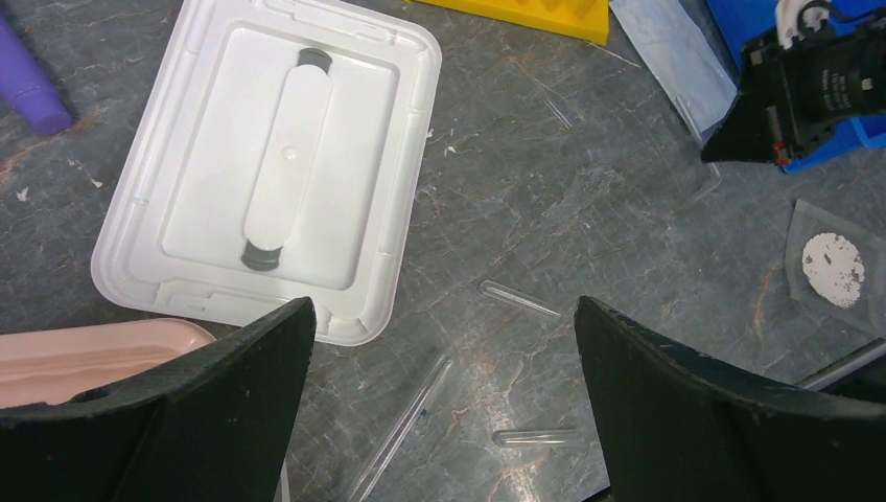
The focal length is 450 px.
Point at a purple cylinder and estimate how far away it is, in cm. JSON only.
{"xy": [28, 93], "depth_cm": 32.3}
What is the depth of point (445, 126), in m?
0.421
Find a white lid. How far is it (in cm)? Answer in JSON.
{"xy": [275, 159], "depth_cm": 37.6}
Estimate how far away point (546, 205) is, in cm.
42.9
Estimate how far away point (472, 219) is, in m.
0.410
